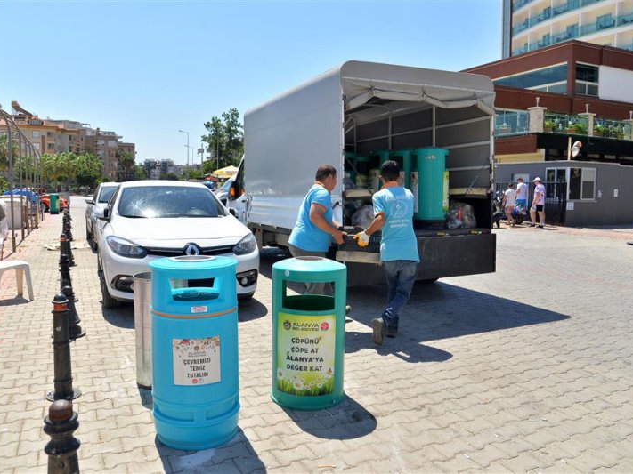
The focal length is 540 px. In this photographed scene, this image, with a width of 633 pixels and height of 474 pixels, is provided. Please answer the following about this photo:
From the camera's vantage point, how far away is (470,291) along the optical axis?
9030mm

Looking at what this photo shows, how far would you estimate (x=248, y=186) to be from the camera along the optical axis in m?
11.7

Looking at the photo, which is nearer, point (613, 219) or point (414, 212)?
point (414, 212)

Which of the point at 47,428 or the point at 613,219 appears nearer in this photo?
the point at 47,428

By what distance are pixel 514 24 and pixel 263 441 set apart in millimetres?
64647

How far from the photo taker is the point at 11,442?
3.63 meters

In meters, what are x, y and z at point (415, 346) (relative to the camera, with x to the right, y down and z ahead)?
(1.07, 1.19, 5.83)

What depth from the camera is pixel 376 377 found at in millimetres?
4893

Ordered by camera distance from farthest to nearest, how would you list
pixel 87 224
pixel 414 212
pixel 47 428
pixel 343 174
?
pixel 87 224 → pixel 414 212 → pixel 343 174 → pixel 47 428

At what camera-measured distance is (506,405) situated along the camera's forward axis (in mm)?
4317

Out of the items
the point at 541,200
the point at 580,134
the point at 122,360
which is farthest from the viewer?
the point at 580,134

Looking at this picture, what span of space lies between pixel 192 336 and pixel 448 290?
6342 millimetres

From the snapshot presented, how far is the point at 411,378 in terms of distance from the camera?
4872 mm

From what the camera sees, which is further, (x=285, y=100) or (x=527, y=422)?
(x=285, y=100)

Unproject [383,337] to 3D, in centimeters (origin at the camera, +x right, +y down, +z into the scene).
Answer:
(72, 108, 579)

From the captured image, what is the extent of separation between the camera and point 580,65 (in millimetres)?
33195

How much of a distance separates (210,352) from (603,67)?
37823 millimetres

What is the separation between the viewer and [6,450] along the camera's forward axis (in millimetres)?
3524

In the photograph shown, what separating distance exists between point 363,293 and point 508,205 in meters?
15.5

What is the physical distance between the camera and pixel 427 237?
7.43 m

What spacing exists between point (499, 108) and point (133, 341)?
27.1m

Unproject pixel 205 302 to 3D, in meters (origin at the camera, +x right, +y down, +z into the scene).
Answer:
(-0.71, 0.42, 3.49)

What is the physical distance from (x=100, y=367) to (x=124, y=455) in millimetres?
1792
